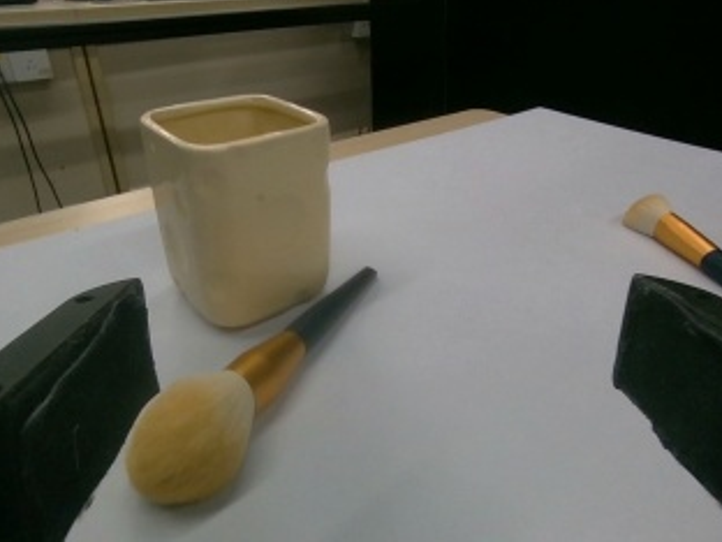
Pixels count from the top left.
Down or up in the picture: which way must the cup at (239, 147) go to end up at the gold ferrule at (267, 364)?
Down
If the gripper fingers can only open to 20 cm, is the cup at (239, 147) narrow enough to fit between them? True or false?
True
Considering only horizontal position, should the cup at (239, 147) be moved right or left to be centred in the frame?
Right
